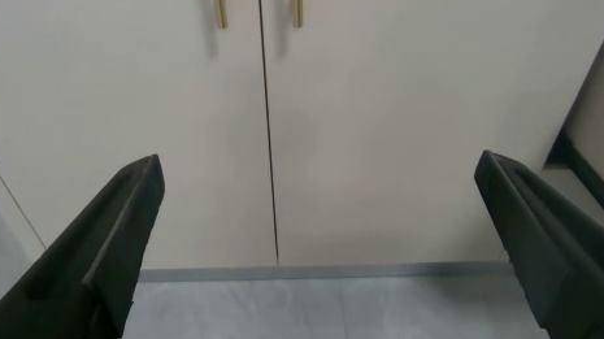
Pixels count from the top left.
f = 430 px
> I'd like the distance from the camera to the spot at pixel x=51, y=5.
45.0 centimeters.
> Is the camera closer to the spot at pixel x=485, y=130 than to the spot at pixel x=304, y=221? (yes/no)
Yes.
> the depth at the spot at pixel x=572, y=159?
59.5 centimeters.
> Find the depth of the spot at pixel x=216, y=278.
85.1 centimeters.
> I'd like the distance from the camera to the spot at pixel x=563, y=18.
48.3 centimeters.
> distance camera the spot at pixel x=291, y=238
68.9 centimeters.
